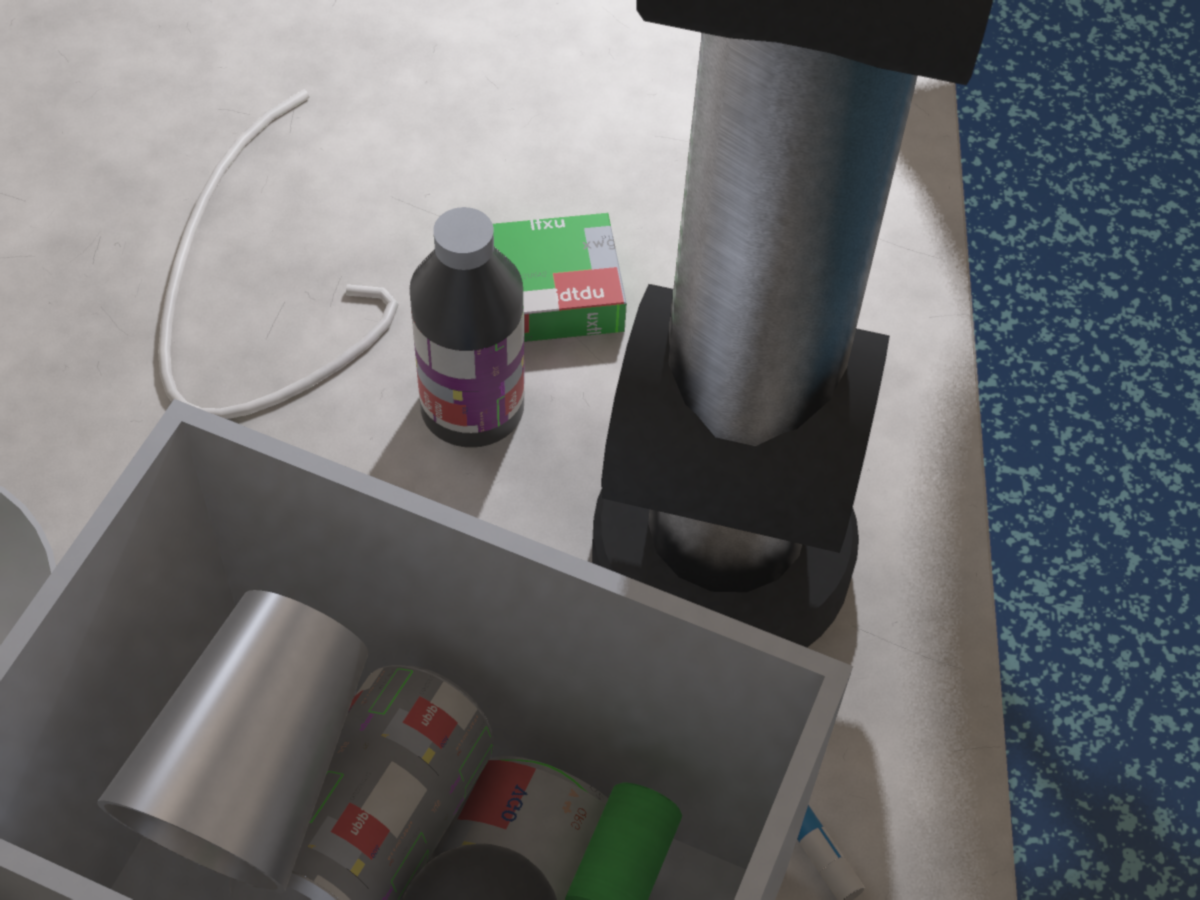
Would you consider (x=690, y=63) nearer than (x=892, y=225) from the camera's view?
No

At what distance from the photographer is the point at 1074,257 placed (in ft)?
6.86

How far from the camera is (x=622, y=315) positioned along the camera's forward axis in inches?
40.73

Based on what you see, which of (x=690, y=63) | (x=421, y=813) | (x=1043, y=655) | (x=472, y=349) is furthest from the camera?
(x=1043, y=655)

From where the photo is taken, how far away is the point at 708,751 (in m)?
0.78

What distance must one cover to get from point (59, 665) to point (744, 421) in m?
0.31

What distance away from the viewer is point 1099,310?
6.715 ft

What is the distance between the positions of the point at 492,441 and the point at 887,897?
32.7cm

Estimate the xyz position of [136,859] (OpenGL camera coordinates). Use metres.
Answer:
(-0.223, -0.197, -0.860)

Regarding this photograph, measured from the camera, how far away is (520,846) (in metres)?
0.78

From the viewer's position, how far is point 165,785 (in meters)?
0.66

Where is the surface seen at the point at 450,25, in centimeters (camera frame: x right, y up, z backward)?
(-9.9, 28.2, -118.6)

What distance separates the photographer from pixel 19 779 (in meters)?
0.72

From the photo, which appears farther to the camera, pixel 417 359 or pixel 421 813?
pixel 417 359

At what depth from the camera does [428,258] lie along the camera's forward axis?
91.6 cm

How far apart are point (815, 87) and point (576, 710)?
1.027 ft

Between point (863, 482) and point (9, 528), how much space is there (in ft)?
1.50
